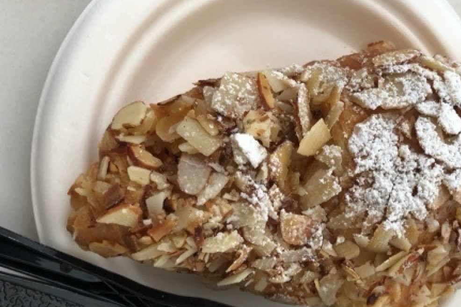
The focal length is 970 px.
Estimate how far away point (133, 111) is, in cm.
26.7
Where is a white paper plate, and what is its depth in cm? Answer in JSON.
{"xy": [218, 35], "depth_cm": 31.9}
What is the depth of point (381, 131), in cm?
26.8
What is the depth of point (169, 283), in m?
0.306
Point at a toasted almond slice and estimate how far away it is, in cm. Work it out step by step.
Location: (303, 110)
Opposite edges: (301, 82), (303, 136)
Size in pixels = √((303 - 301)² + (136 - 82)²) = 54 px
True size ≈ 1.5 cm
Depth = focal length · true size / size in pixels = 970 · 1.5 / 54 = 26.9 cm
